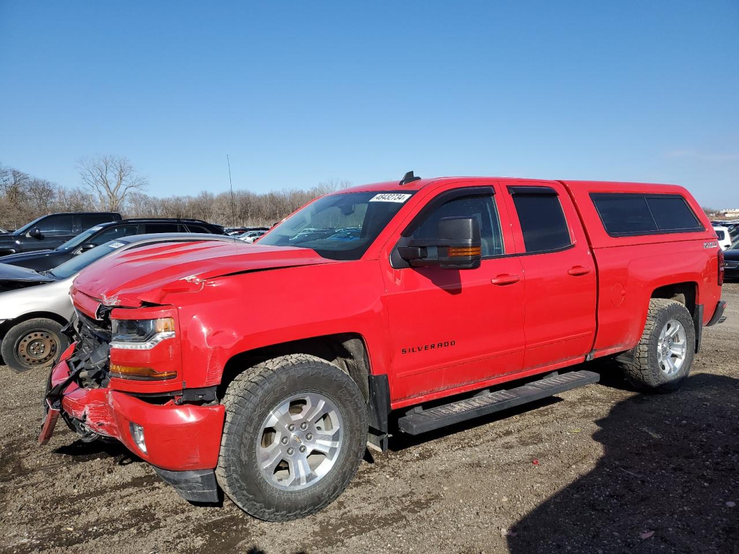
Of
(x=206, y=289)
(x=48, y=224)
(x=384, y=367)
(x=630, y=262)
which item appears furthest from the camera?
(x=48, y=224)

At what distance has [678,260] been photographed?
504 cm

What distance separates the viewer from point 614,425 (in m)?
4.40

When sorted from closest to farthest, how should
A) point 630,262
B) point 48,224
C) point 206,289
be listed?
point 206,289, point 630,262, point 48,224

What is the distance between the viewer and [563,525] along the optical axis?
2.92m

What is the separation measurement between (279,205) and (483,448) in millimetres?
48021

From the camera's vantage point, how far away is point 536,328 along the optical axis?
4012 millimetres

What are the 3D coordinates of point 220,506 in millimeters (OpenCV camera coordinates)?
(-903, 1394, 3174)

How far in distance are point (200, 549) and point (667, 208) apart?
518 cm

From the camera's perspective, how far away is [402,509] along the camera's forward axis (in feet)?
10.2

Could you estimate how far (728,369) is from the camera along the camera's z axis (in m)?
5.93

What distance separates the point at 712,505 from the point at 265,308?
2.87 m

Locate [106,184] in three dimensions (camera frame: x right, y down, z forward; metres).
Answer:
(-34.76, -12.17, 69.06)

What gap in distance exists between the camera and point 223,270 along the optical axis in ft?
9.16

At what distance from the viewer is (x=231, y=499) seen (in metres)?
2.82

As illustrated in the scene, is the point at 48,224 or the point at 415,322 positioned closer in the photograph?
the point at 415,322

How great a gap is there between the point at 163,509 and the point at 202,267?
1.50 metres

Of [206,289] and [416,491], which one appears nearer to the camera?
[206,289]

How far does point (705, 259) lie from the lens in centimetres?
530

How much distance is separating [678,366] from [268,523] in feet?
14.2

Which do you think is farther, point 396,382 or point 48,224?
point 48,224

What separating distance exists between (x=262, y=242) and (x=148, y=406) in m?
2.03

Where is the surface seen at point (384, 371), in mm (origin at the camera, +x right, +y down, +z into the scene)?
(96, 591, 3273)
